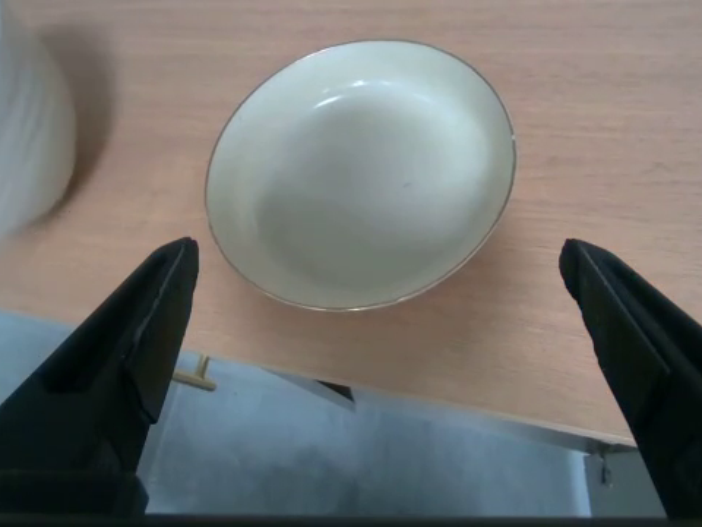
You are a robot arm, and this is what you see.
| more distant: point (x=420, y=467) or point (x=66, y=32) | point (x=420, y=467) |
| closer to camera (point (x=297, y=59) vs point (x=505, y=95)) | point (x=505, y=95) |
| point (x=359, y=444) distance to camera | 0.925 m |
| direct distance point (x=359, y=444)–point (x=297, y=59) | 0.823 m |
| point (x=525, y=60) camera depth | 0.212 m |
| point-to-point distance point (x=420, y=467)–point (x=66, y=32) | 0.855 m |
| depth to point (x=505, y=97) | 0.206 m |
